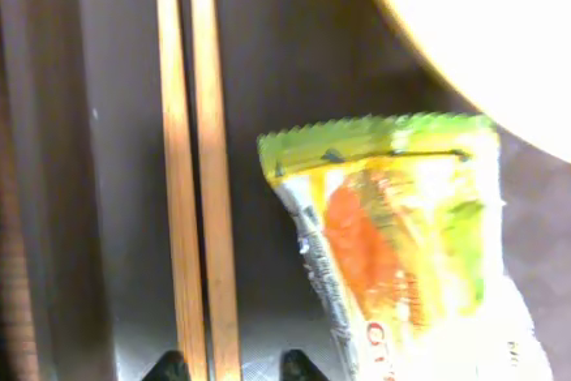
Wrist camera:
To spot the wrapper at 396,260 near the end of an edge-to-edge sweep of the photo, should the sweep begin at the left or right edge?
(A) right
(B) left
(B)

Which word wrongly describes where the wrapper at 396,260 is relative to the chopsticks at 218,210, right or left?
(A) right
(B) left
(B)

